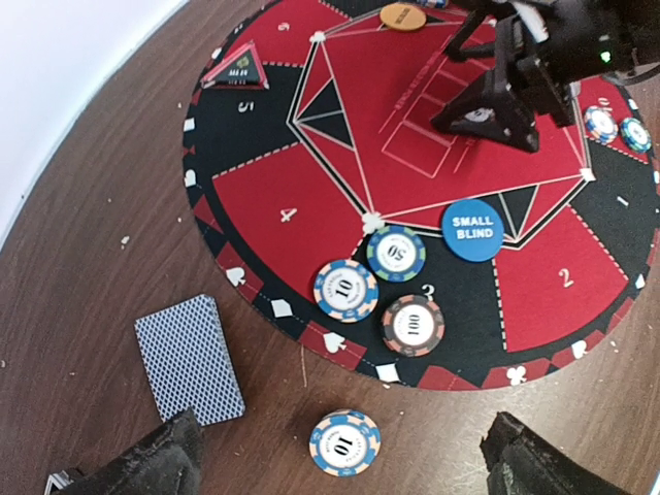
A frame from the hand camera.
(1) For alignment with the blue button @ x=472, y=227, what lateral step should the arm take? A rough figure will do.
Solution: Best guess: 9 cm to the right.
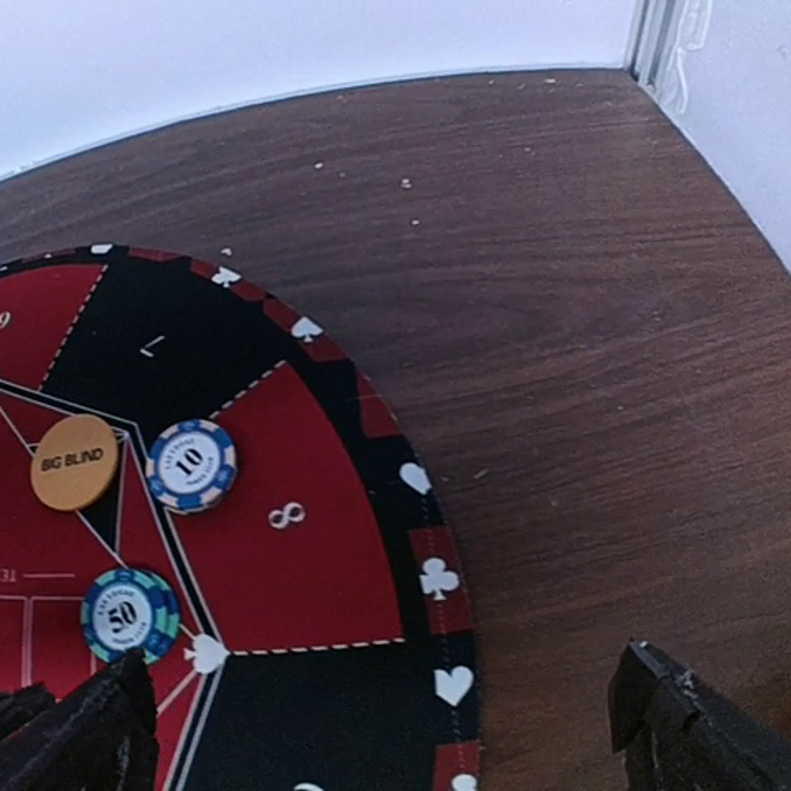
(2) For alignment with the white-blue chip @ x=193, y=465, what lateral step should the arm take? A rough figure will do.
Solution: Best guess: 8 cm to the left.
